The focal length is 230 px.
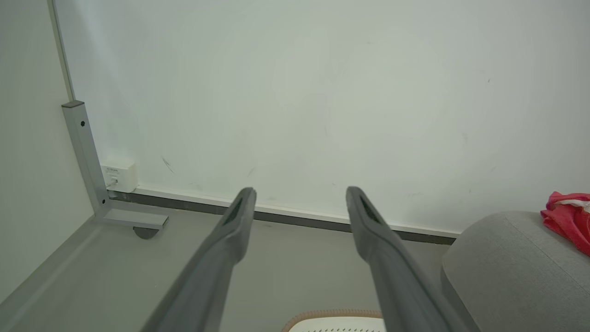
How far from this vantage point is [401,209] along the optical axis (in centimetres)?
81.6

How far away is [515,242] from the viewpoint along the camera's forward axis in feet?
1.563

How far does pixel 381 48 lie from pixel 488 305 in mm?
658

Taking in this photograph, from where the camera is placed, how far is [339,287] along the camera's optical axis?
65.5 cm

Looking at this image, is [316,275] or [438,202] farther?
[438,202]

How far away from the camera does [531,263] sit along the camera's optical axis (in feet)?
1.422

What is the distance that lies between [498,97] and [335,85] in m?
0.469

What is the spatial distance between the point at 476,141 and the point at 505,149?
11.3 centimetres

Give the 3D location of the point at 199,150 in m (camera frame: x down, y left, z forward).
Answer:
(-0.079, 0.296, 0.686)

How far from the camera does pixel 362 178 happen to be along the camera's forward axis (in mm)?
748

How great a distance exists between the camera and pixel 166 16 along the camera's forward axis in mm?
516

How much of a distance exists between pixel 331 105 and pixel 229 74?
0.934 feet

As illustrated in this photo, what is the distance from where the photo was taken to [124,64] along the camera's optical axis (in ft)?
1.854

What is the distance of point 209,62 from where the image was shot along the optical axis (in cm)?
56.8

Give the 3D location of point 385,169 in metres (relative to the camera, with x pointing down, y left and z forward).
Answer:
(-0.021, -0.290, 0.731)

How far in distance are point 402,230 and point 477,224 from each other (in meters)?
0.289

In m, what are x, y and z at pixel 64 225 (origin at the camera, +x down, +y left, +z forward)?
(0.117, 0.546, 0.502)

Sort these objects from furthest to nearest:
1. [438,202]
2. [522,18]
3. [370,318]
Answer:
1. [438,202]
2. [522,18]
3. [370,318]

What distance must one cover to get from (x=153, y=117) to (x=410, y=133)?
75.3 centimetres

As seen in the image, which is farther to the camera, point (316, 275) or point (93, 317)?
point (316, 275)

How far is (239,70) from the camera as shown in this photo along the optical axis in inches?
22.74

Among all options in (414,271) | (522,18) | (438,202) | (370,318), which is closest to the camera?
(414,271)

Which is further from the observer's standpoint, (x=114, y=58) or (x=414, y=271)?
(x=114, y=58)
